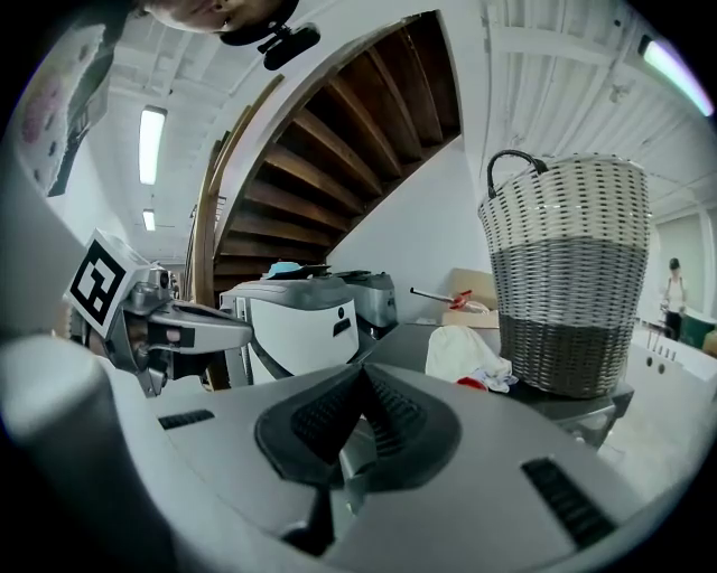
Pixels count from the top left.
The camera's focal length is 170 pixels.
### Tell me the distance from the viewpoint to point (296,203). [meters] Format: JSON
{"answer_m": 1.27}

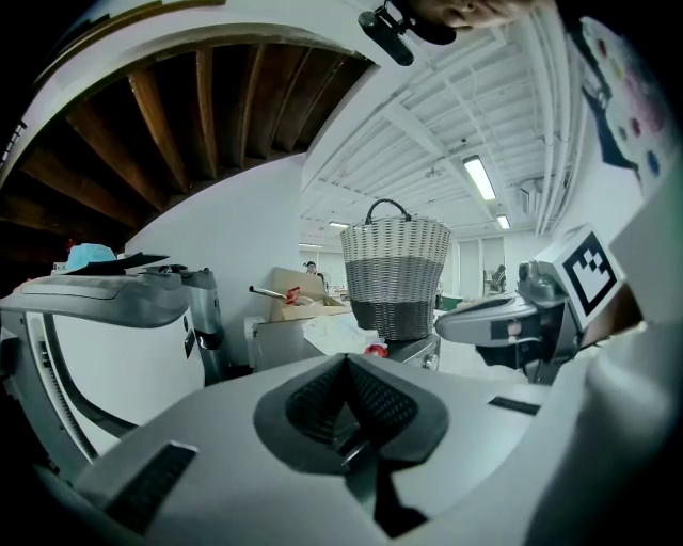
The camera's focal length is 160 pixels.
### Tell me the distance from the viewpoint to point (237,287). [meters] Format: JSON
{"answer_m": 1.40}

